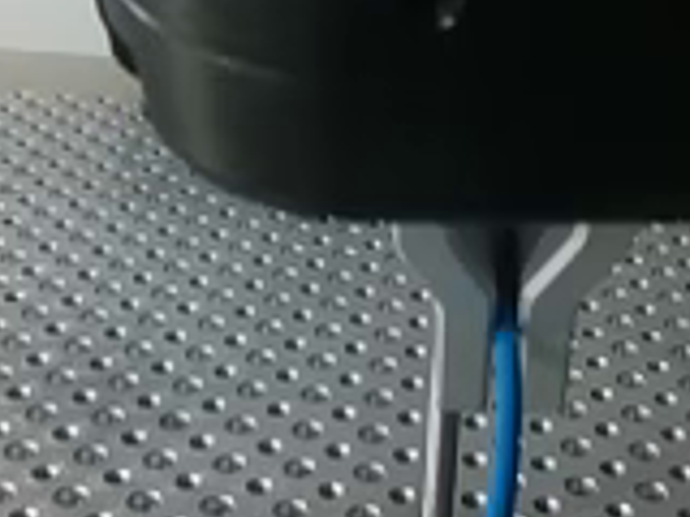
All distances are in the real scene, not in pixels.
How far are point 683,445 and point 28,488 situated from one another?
18.9cm

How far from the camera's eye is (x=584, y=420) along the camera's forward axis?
0.395 meters

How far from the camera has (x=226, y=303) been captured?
0.460 m

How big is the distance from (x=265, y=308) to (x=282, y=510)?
0.114 m

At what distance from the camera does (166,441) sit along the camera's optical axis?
15.05 inches

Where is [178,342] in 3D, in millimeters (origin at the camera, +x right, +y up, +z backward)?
(-55, -28, -434)

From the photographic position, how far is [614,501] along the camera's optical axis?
14.13 inches

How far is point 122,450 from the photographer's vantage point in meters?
0.379

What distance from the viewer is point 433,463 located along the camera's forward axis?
1.030ft

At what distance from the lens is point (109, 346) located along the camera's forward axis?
432 mm

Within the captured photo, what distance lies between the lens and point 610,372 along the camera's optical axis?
0.420 metres

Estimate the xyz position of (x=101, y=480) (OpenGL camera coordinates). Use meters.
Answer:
(-0.068, -0.062, -0.364)

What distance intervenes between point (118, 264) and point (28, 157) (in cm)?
11.2

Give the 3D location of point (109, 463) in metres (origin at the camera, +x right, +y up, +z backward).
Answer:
(-0.067, -0.058, -0.373)

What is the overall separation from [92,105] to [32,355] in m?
0.235

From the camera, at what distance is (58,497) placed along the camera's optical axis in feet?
1.181
